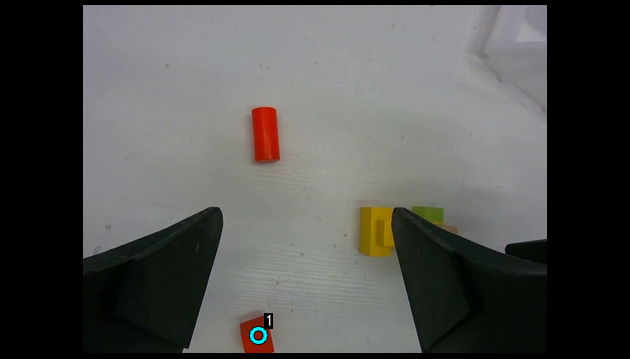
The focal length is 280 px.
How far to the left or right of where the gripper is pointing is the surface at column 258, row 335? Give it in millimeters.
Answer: 46 left
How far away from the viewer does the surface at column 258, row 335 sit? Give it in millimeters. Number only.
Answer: 248
